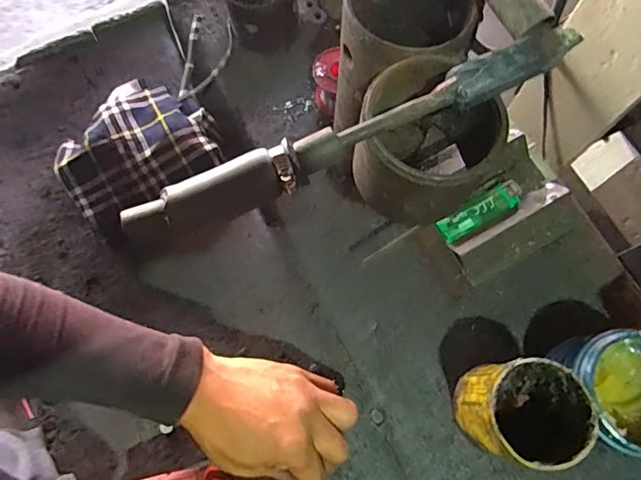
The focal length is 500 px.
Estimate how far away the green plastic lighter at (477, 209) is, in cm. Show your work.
Opposite edges: (439, 234), (520, 189)
Physical size across the view ≈ 8.1 cm
Size in the image = √((520 − 439)² + (234 − 189)²) = 93 px
Depth = focal length × physical size / size in the image = 500 × 8.1 / 93 = 43.5 cm
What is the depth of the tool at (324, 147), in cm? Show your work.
Opposite edges: (126, 234), (581, 36)
Physical size across the view ≈ 28.1 cm
Size in the image = √((581 − 126)² + (234 − 36)²) = 496 px
Depth = focal length × physical size / size in the image = 500 × 28.1 / 496 = 28.3 cm
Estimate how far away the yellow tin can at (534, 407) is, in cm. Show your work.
Opposite edges: (453, 413), (598, 413)
Physical size across the view ≈ 11.8 cm
Size in the image = 598 − 453 = 145 px
Depth = focal length × physical size / size in the image = 500 × 11.8 / 145 = 40.7 cm
